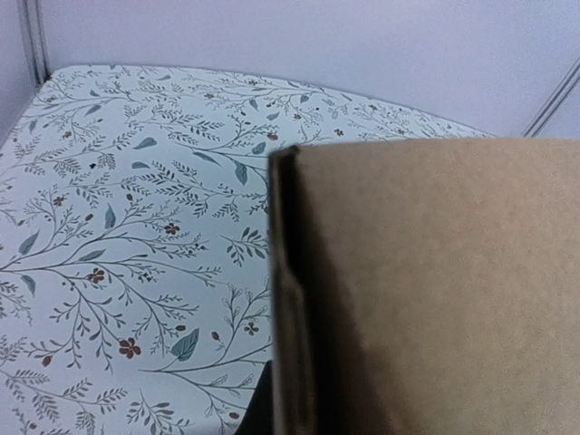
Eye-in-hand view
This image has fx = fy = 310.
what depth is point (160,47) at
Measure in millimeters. 451 mm
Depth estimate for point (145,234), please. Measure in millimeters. 288 mm
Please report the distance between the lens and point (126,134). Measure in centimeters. 36.0 cm
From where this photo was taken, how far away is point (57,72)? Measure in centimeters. 40.5 cm
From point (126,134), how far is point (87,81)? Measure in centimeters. 17.3 cm
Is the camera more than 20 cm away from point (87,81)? Yes
